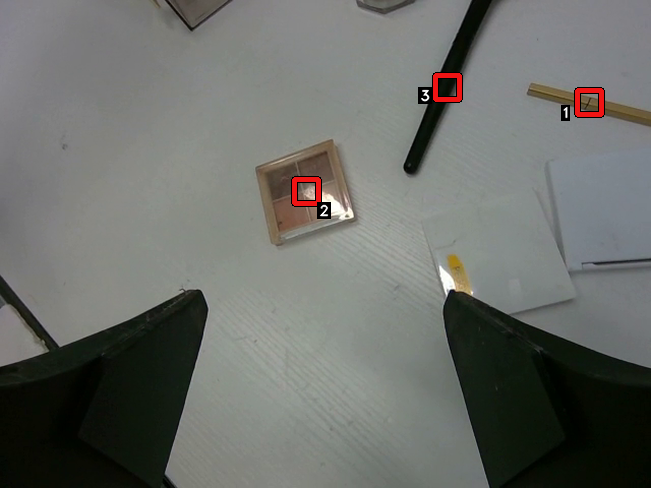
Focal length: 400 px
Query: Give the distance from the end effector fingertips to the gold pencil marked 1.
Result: Roughly 25.0 centimeters
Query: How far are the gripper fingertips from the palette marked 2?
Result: Roughly 17.4 centimeters
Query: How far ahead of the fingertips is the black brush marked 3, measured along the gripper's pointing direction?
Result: Roughly 19.8 centimeters
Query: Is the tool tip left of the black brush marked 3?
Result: Yes
